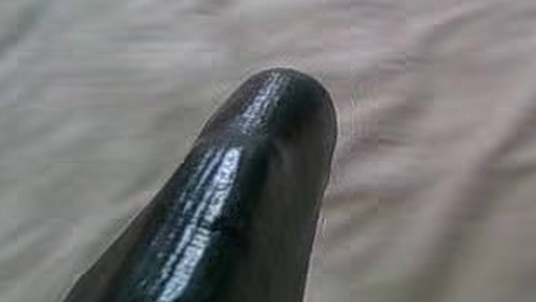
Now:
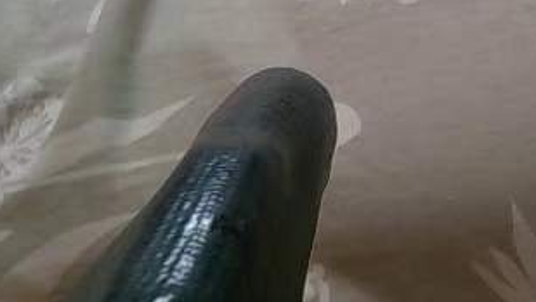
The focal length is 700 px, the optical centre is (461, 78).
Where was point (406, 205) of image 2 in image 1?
out of view
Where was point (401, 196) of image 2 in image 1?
out of view
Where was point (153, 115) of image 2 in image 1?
out of view
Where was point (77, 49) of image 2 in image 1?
out of view
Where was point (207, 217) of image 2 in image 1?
on the gripper
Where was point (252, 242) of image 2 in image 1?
on the gripper
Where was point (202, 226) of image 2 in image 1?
on the gripper
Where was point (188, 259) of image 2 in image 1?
on the gripper
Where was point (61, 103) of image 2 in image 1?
out of view
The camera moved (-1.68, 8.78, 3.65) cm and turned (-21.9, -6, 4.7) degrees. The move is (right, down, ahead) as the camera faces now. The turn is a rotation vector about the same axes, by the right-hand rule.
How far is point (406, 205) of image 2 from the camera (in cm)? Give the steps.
Same point in image 1: out of view, so can't triangulate
Depth by eye ≈ 25.6 cm
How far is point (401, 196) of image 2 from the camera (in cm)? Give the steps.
Same point in image 1: out of view, so can't triangulate
Depth by eye ≈ 25.7 cm
